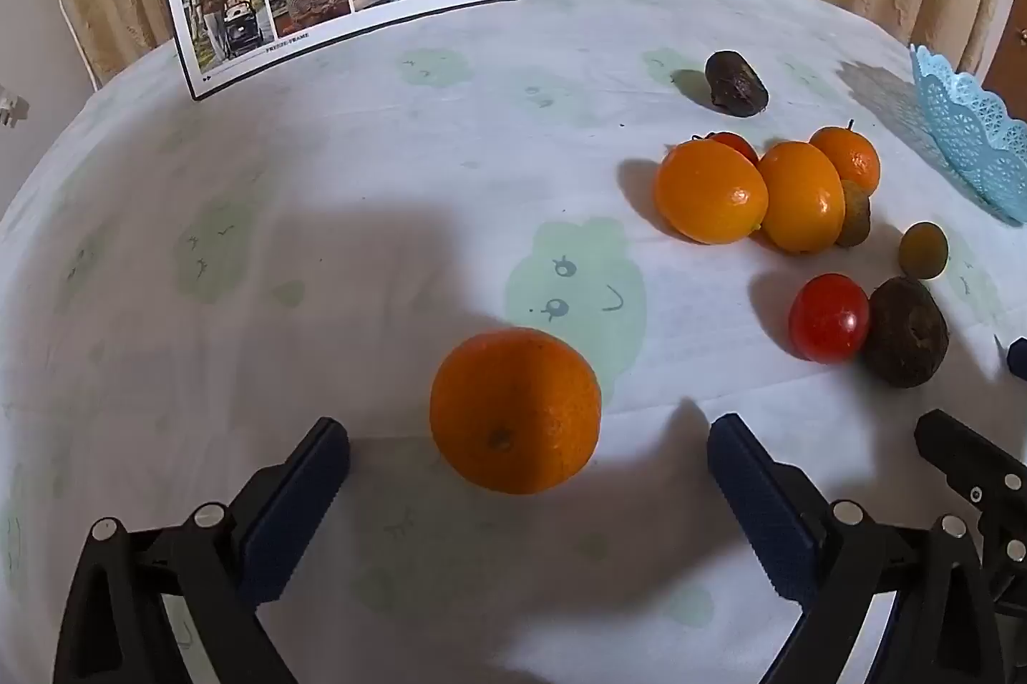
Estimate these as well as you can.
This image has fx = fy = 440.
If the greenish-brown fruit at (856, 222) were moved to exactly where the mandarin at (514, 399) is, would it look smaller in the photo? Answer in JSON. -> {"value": "no"}
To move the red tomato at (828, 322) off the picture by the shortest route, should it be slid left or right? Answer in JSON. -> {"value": "right"}
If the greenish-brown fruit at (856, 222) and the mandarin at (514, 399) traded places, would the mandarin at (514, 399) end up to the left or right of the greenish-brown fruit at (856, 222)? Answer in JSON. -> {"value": "right"}
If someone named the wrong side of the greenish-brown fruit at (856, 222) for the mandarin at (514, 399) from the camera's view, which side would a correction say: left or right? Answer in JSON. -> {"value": "left"}
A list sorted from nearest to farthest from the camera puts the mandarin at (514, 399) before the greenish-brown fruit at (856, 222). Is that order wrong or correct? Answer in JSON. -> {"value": "correct"}
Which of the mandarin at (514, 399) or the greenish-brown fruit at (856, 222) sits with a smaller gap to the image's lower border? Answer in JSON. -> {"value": "the mandarin"}
